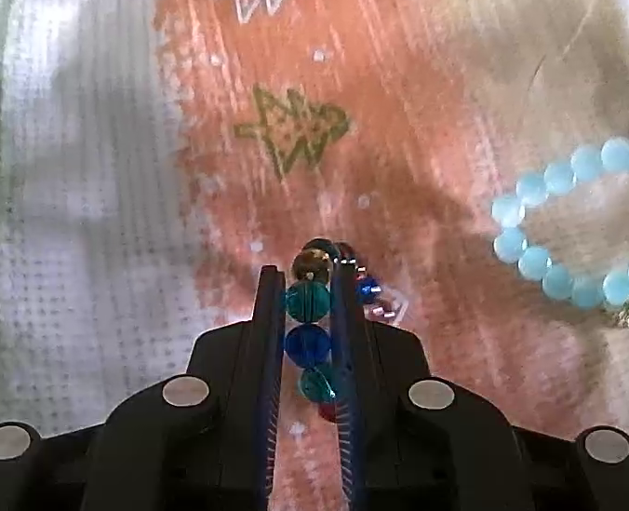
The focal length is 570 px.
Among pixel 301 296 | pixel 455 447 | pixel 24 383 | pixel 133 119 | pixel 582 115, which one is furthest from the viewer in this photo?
pixel 582 115

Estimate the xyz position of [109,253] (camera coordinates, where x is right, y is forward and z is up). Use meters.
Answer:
(-0.064, 0.173, -0.001)

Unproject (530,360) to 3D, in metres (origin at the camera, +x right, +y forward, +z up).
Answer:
(0.072, 0.181, -0.037)

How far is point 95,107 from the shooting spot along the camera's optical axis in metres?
0.190

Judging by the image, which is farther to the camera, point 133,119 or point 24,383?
point 133,119

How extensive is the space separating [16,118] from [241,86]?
0.278ft

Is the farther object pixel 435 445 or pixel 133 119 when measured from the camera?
pixel 133 119

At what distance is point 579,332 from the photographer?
0.609 feet

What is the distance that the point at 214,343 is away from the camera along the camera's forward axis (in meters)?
0.100

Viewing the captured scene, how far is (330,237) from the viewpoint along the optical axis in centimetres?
18.7

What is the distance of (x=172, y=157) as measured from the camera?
0.187m

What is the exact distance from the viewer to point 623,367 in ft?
0.597

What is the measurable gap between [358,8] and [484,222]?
102 millimetres

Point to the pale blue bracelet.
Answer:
[585,226]

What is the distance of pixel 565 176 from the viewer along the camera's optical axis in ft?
0.609

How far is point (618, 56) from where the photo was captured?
0.753 ft

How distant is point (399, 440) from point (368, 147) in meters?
0.137

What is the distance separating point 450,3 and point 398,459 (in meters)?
0.209
